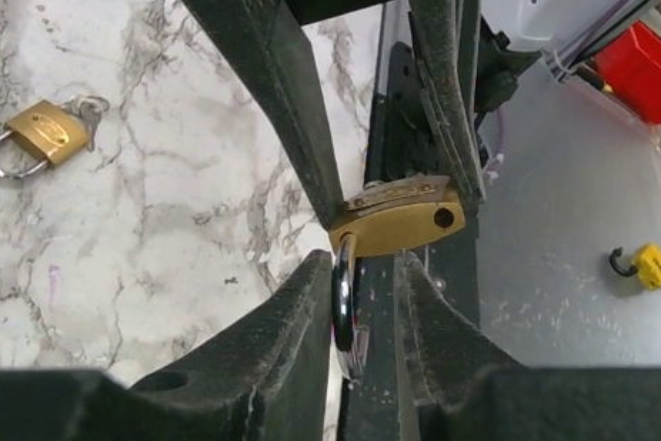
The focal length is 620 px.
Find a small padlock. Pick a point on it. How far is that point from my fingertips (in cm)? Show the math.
Where the fingertips would meet: at (362, 263), depth ≈ 14.9 cm
Small padlock: at (44, 129), depth ≈ 36.8 cm
Forward = object depth − fingertip depth = 36.8 − 14.9 = 21.9 cm
Right of the fingertips ≈ -20.1 cm
Down from the fingertips ≈ -5.2 cm
Distance = √(forward² + right² + down²) = √(21.9² + (-20.1)² + (-5.2)²) = 30.2 cm
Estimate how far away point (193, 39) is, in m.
0.50
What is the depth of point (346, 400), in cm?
41.6
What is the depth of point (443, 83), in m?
0.17
